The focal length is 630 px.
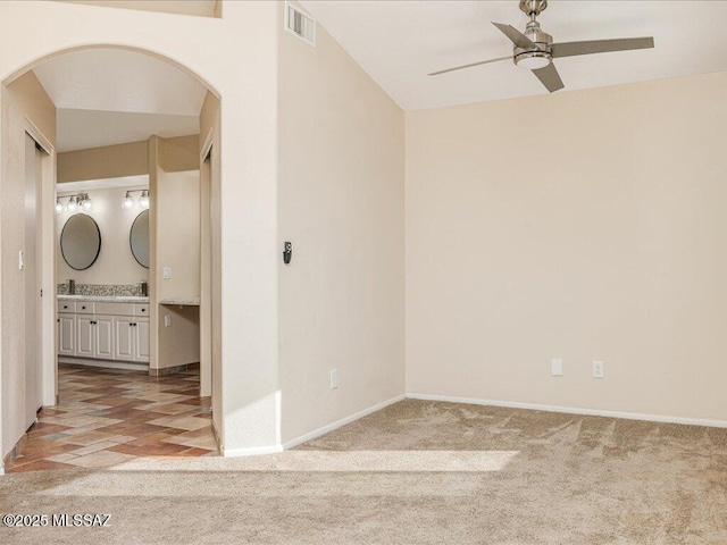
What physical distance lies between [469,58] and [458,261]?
1.64 m

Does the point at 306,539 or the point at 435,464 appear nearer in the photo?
the point at 306,539

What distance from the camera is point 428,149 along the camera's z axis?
212 inches

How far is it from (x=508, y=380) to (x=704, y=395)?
4.58 feet

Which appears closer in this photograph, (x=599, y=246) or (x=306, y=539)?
(x=306, y=539)

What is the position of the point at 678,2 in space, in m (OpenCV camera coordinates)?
(1.85, -1.59, 3.68)

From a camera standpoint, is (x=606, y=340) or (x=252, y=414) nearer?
(x=252, y=414)

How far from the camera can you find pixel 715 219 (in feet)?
14.4

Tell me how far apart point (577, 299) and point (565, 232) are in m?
0.53

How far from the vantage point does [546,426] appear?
4387 mm

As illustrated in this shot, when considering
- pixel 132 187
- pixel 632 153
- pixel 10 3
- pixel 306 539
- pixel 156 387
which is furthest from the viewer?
pixel 132 187

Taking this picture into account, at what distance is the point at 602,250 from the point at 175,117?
4101mm

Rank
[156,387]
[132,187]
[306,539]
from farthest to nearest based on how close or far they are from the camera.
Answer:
1. [132,187]
2. [156,387]
3. [306,539]

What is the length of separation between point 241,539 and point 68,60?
3302 millimetres

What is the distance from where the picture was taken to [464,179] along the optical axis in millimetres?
5234

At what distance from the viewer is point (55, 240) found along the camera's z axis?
5195 mm

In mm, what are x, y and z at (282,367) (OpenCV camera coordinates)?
(-494, 577, 3805)

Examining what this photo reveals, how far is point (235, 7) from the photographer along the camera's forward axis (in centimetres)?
368

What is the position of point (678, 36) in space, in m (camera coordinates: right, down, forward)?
(2.02, -1.51, 4.00)

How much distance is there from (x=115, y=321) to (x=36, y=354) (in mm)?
2466

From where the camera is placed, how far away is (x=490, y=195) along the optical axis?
16.9 ft

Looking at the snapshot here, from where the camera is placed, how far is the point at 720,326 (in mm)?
4375

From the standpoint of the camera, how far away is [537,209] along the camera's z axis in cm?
496
